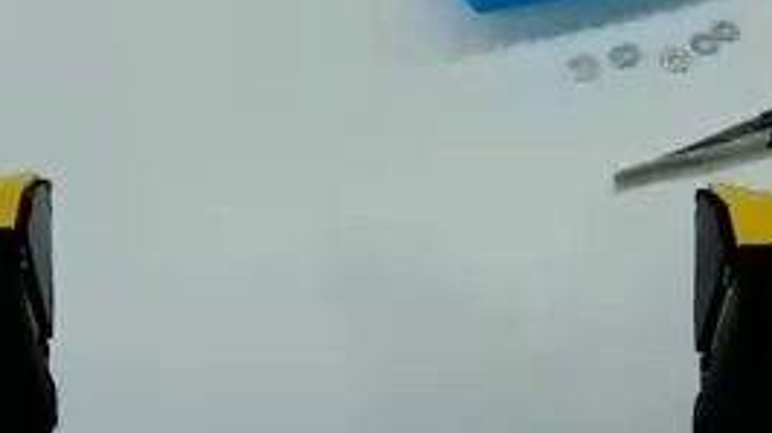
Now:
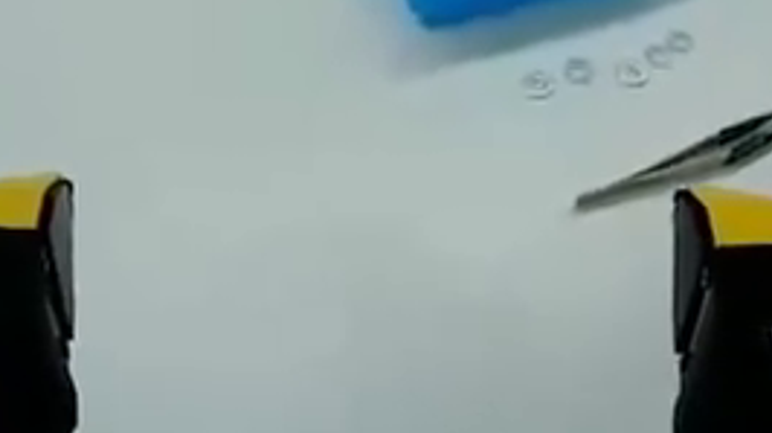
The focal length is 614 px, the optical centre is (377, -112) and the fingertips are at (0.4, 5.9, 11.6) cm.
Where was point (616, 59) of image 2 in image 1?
[661, 46]
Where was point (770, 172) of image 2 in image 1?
out of view
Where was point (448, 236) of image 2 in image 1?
[485, 211]
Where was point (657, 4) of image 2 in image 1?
out of view
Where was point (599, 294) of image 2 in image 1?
[632, 274]
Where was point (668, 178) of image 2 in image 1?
[708, 160]
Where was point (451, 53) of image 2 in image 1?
[499, 38]
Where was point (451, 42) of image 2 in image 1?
[499, 27]
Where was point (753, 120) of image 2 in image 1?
out of view
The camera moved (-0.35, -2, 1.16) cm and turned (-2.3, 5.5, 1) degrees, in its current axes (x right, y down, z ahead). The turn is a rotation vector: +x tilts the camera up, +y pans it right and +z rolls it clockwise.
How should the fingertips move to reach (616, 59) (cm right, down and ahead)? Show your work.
Match in image 1: (661, 46)
Lens distortion: large, but it has little effect on this depth
Corrected for the turn = (661, 46) rotated by (2.3, -5.5, -1) degrees = (592, 10)
Disparity in y = 10 - 59 = -49 px
Pixels from centre = 10 - (-112) = 122 px
Depth = (focal length × move down - pixels from centre × move ahead) / disparity = (614 × (-2) - 122 × 1.16) / (-49) = (-1228 - 141.52) / (-49) = -1369.52 / (-49) = 27.9 cm
Right of the camera ≈ 11.8 cm
Down from the camera ≈ 8.5 cm
Offset = (right, down, depth) - fingertips = (11.8, 8.5, 27.9) - (0.4, 5.9, 11.6) = (11.4, 2.6, 16.3) cm
Between the fingers? no
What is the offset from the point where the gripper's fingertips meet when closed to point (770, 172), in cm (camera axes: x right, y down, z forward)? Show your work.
Match in image 1: out of view, so can't triangulate
Depth by eye ≈ 21.5 cm
Right of the camera ≈ 17.8 cm
Down from the camera ≈ 12.9 cm
Offset = (right, down, depth) - fingertips = (17.8, 12.9, 21.5) - (0.4, 5.9, 11.6) = (17.4, 7.0, 9.9) cm
Between the fingers? no
